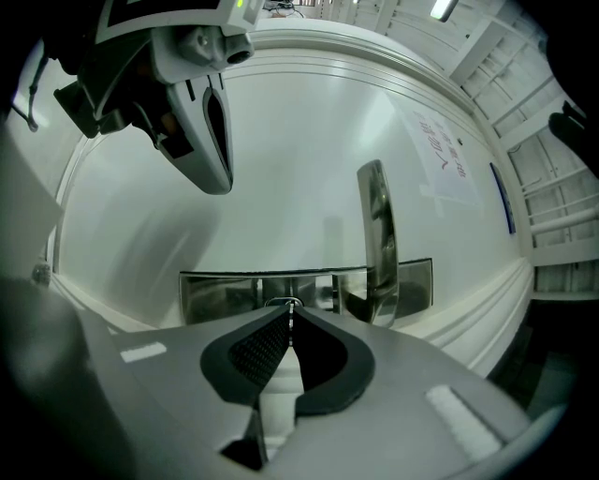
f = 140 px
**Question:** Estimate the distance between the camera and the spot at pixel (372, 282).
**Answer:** Around 0.090 metres.

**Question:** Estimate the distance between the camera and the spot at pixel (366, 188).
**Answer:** Around 0.102 metres.

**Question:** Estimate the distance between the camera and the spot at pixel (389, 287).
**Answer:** Around 0.080 metres.

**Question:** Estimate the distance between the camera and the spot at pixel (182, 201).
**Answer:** Around 0.152 metres.

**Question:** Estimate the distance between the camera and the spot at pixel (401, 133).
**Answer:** Around 0.195 metres.

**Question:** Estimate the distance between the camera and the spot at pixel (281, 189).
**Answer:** Around 0.161 metres.

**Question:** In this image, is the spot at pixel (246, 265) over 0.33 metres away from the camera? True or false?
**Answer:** False.

